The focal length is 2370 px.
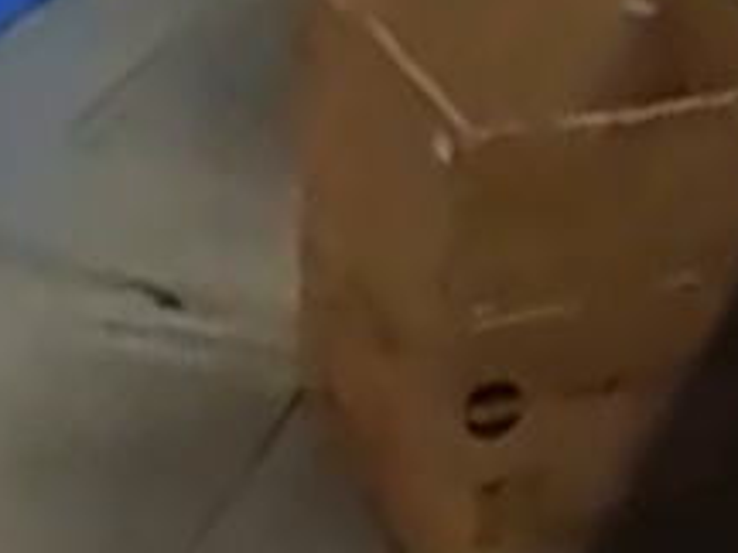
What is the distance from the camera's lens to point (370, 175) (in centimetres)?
159.3

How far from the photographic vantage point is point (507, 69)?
4.937 ft

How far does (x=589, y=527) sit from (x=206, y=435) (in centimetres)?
37.8

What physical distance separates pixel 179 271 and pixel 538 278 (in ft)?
1.768

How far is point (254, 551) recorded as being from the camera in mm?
1758

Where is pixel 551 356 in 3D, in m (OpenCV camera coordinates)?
(0.125, 0.055, 1.623)

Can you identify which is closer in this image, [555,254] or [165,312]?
[555,254]

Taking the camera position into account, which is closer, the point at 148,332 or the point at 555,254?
the point at 555,254

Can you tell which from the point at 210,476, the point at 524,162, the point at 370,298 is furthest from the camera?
the point at 210,476

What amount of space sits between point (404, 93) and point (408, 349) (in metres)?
0.168

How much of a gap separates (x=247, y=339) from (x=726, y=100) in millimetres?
506

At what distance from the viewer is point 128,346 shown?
6.351ft

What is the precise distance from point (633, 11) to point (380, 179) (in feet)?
0.767

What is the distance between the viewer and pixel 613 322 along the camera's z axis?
63.23 inches

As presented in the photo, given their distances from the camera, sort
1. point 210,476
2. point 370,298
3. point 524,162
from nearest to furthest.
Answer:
point 524,162
point 370,298
point 210,476

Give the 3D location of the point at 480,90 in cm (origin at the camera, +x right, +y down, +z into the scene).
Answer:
(6.9, -11.6, 147.5)

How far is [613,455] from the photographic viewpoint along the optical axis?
160.2cm

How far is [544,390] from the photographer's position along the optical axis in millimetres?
1633

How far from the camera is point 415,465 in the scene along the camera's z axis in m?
1.600

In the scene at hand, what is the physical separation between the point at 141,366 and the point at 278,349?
0.489 ft

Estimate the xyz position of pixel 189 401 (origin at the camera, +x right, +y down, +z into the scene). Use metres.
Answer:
(-0.141, 0.098, 1.869)

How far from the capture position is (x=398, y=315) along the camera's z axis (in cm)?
157.7
